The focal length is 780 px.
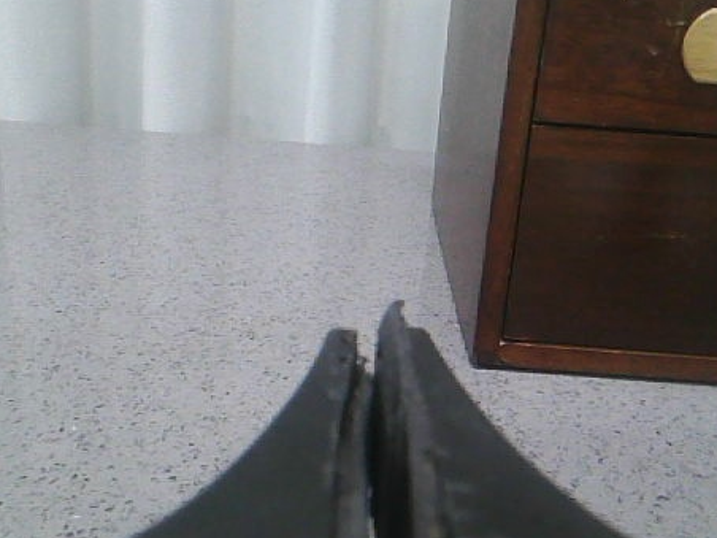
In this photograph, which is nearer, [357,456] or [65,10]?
[357,456]

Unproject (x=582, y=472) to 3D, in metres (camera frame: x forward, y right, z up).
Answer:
(0.293, 0.083, -0.075)

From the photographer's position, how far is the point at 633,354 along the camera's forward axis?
35.5 centimetres

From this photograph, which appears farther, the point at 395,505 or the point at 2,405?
the point at 2,405

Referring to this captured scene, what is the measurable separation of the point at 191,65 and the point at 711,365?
21.66 inches

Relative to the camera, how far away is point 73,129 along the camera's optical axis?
762 mm

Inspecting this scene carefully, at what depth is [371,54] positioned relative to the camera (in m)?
0.734

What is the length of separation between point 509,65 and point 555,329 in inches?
4.72

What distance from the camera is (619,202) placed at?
329mm

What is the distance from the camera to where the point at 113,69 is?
740 mm

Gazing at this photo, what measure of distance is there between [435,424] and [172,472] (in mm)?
209

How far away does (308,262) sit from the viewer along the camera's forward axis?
47.1cm

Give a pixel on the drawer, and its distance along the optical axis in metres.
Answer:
[625,29], 0.301 metres

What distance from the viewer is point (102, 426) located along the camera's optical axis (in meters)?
0.302

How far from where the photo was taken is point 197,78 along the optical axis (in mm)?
741

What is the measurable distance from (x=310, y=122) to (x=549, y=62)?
1.549 ft

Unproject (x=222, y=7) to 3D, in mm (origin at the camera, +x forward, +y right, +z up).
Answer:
(715, -127, 244)
